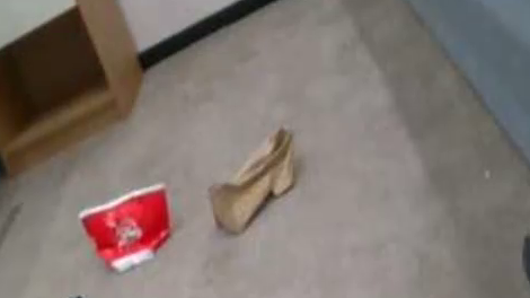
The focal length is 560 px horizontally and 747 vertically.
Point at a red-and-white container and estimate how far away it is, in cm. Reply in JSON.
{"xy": [126, 227], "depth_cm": 99.9}
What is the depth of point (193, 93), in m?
1.51
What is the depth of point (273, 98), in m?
1.26
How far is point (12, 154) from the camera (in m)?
1.63
